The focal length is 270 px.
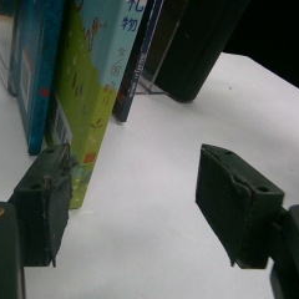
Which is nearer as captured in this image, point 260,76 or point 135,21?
point 135,21

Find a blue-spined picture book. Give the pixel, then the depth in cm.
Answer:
(36, 69), 14.3 cm

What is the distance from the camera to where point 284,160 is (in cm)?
33.0

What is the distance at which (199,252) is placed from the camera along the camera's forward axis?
0.582 feet

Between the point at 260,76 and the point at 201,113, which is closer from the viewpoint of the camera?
the point at 201,113

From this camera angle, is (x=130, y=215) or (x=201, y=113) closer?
(x=130, y=215)

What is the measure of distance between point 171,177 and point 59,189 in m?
0.151

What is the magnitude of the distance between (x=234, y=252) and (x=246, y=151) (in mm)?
242

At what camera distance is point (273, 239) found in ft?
0.250

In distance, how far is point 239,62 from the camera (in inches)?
24.37

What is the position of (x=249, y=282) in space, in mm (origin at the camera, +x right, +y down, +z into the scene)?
(61, 82, 176)

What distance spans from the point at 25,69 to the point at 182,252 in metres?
0.156

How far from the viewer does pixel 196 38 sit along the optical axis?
0.300 meters

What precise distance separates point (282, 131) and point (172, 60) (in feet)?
0.611

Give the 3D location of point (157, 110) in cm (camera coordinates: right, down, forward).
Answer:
(0.8, -4.3, 30.2)

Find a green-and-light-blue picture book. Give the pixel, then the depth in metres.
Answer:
(93, 87), 0.112 metres

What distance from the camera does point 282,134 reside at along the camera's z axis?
0.389 metres

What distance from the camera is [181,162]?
0.244 m

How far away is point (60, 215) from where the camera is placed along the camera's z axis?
0.080 meters
